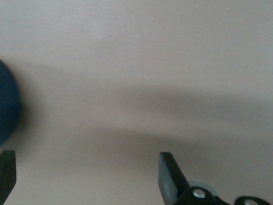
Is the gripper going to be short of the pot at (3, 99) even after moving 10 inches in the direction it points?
nope
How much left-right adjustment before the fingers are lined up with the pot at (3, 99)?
left by 123 millimeters
